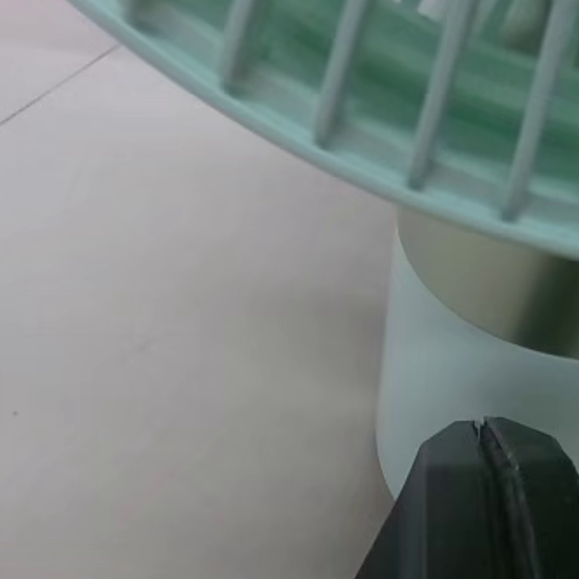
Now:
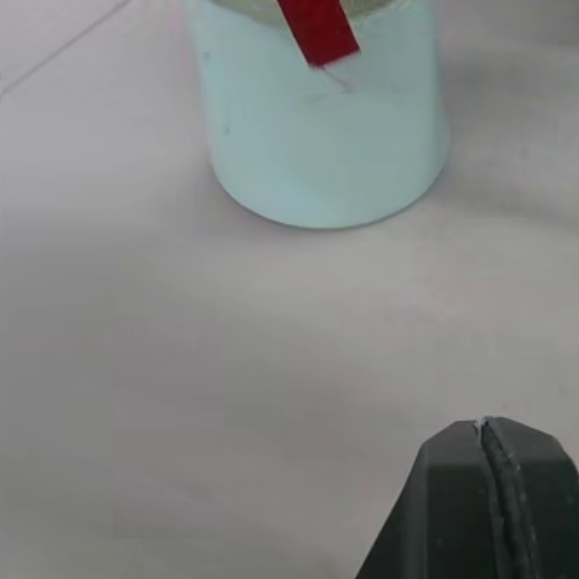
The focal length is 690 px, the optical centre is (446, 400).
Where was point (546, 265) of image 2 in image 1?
hidden
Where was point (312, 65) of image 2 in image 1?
moved
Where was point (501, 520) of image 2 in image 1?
on the gripper
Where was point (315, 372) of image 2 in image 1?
out of view
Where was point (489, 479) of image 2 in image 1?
on the gripper
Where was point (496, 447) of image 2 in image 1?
on the gripper
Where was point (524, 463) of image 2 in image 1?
on the gripper
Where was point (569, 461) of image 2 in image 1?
on the gripper
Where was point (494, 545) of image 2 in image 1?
on the gripper
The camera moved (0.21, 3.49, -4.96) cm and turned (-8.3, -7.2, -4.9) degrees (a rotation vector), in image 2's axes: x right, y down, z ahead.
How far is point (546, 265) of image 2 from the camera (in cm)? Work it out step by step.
Same point in image 1: hidden, so can't triangulate
Depth ≈ 20.0 cm
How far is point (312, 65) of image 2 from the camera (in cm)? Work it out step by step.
Same point in image 1: it moved, so can't triangulate
Depth ≈ 16.8 cm
